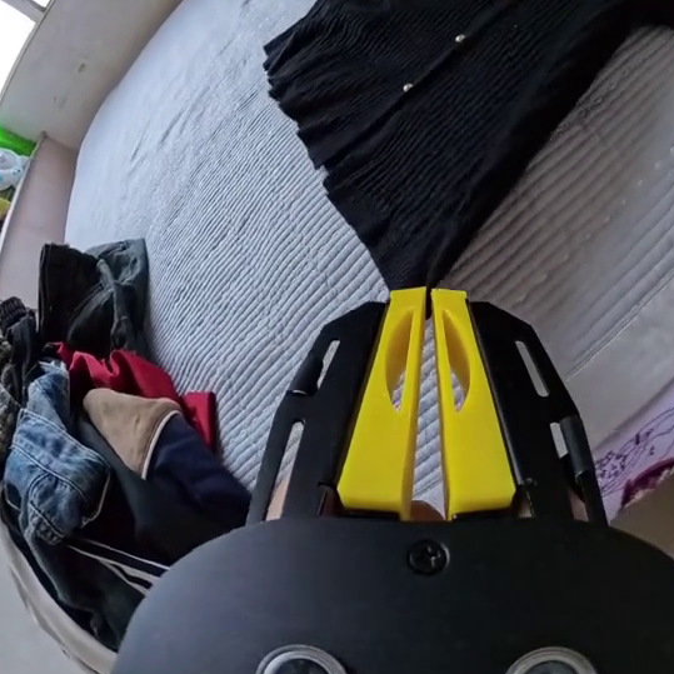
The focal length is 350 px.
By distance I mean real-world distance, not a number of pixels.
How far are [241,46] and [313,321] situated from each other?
22.86 inches

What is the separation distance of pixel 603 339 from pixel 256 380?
10.77 inches

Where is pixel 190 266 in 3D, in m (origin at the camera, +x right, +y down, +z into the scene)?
(-0.187, -0.081, 0.431)

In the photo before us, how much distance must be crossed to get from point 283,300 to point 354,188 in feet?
0.375

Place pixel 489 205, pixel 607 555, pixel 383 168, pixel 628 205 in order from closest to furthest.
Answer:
pixel 607 555 → pixel 628 205 → pixel 489 205 → pixel 383 168

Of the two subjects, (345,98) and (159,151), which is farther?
(159,151)

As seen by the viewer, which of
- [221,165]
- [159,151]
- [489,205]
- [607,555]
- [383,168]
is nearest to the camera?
[607,555]

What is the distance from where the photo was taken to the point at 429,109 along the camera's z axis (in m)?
0.236

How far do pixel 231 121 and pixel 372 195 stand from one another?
0.320 m

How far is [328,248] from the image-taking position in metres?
0.287

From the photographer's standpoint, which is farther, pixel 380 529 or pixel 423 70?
pixel 423 70

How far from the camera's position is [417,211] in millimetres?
240

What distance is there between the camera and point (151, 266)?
517 millimetres

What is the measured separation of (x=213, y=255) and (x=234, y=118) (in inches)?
8.56

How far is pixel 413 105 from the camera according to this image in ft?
0.798

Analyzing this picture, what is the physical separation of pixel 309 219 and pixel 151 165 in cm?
52.6

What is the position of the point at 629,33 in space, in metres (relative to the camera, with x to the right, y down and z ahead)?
(0.210, -0.233, 0.136)

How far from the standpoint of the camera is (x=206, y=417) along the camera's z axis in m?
0.351

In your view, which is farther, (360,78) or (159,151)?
(159,151)

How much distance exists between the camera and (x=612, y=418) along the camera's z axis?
0.514 feet

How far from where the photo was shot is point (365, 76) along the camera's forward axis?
0.277m

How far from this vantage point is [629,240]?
150 mm

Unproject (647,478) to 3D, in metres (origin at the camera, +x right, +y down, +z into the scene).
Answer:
(0.173, 0.094, 0.147)
